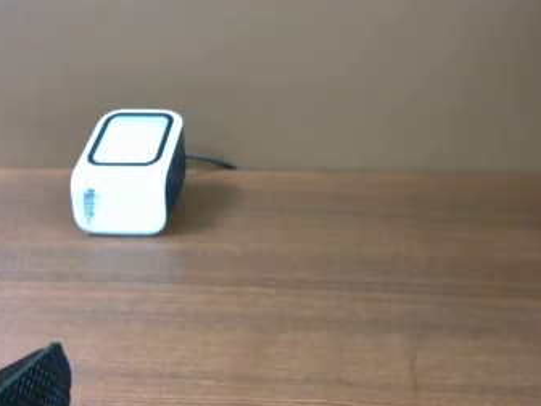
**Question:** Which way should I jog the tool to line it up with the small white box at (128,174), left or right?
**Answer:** left

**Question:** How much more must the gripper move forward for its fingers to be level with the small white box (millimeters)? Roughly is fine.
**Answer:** approx. 368mm

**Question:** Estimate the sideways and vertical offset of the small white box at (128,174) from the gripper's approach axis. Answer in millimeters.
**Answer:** left 182mm, down 122mm

